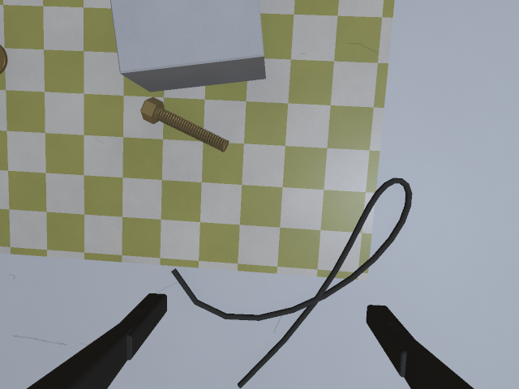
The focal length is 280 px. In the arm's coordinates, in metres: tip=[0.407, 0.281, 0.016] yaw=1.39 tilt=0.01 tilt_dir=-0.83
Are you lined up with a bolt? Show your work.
Bolt: pixel (158, 113)
Going straight down, the gripper lands at: (266, 285)
Error right in the image ≈ -0.067 m
Error up in the image ≈ 0.105 m
Image right, in the arm's axes = (cos(yaw), sin(yaw)) = (cos(1.39), sin(1.39)) = (0.180, 0.984)
Image up, in the arm's axes = (-sin(yaw), cos(yaw)) = (-0.984, 0.180)
Move = error right × image right + error up × image up = -0.067 × (0.180, 0.984) + 0.105 × (-0.984, 0.180) = (-0.115, -0.047) m
Target = tip + move = (0.407, 0.281) + (-0.115, -0.047) = (0.292, 0.234) m
Length of the move = √((-0.115)² + (-0.047)²) = 0.124 m
Lined up (within 0.02 m)? 0.124 ≥ 0.02, so no
